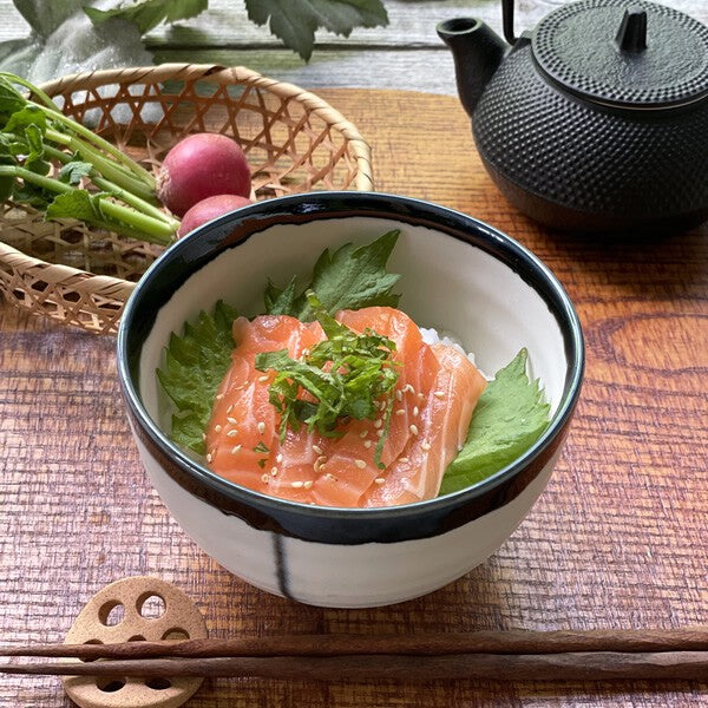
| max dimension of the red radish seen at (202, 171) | 3.9cm |
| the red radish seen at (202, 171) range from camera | 61.7cm |
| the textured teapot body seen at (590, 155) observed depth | 59.6cm |
